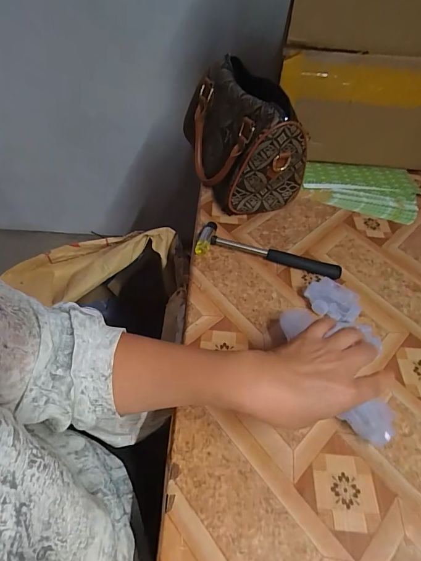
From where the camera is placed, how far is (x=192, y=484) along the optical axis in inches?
12.92

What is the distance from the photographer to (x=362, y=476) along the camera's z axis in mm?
344

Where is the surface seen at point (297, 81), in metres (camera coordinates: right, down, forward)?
(0.154, -0.351, 0.625)

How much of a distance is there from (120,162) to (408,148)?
4.316 feet

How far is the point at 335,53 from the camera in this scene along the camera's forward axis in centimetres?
58.3

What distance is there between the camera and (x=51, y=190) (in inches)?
70.03

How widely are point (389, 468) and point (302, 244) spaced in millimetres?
323

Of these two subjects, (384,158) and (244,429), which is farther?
(384,158)

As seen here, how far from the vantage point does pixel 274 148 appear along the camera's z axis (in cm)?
50.3

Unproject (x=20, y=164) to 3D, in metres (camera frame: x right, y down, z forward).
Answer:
(-0.905, -0.550, 1.685)

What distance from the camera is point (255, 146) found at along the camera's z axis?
0.507 meters

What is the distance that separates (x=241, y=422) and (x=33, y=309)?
232 millimetres

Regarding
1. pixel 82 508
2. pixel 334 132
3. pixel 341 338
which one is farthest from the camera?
pixel 334 132

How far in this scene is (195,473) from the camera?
334 millimetres

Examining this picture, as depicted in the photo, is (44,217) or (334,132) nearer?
(334,132)

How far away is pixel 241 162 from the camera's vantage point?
21.04 inches

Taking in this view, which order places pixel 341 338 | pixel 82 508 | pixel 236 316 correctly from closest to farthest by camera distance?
1. pixel 82 508
2. pixel 341 338
3. pixel 236 316

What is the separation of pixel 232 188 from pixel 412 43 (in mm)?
610

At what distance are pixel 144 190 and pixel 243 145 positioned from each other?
1.247 meters

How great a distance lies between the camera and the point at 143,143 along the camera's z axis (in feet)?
5.115

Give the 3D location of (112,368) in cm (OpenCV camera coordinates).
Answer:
(-8.6, 7.7, 31.0)

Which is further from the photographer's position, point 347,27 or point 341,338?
point 347,27

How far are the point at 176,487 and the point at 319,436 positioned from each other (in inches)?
6.00
